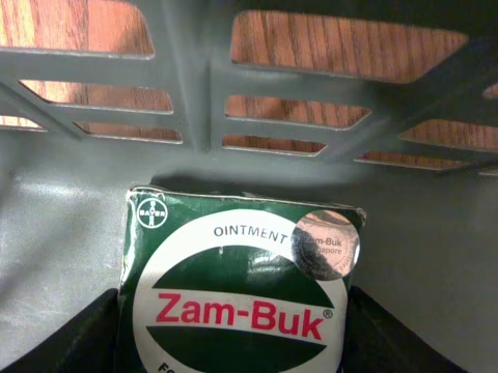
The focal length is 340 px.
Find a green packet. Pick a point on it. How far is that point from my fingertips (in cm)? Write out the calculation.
Where the fingertips would meet: at (222, 306), depth ≈ 9.5 cm
Green packet: at (240, 260), depth ≈ 8.2 cm
Forward = object depth - fingertip depth = 8.2 - 9.5 = -1.3 cm
Right of the fingertips ≈ 0.4 cm
Down from the fingertips ≈ -1.6 cm
Straight-line distance = √(forward² + right² + down²) = √((-1.3)² + 0.4² + (-1.6)²) = 2.1 cm
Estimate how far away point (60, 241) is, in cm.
10.6
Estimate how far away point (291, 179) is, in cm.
10.6
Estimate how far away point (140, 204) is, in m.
0.083
